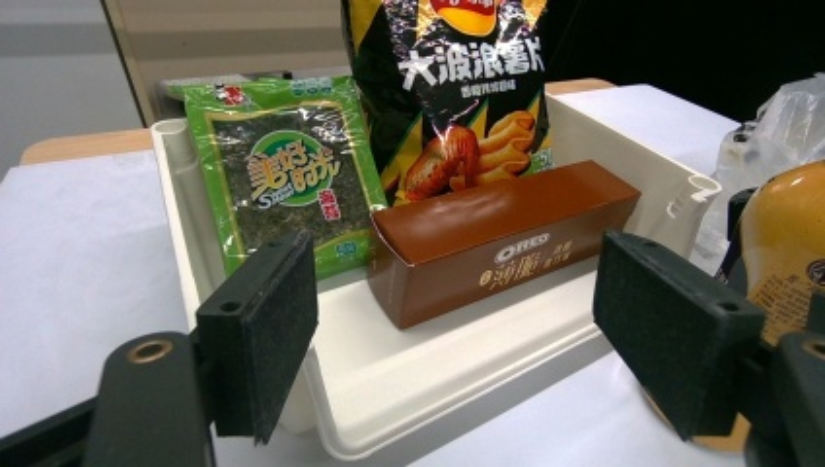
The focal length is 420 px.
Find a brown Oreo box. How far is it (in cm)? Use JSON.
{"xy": [467, 242], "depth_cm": 23.0}
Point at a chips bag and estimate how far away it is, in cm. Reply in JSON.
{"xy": [444, 53], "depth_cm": 25.3}
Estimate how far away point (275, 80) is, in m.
0.265
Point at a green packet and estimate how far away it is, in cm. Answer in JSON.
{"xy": [279, 131], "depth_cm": 26.3}
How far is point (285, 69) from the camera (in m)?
1.416
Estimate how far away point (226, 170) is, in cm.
24.5
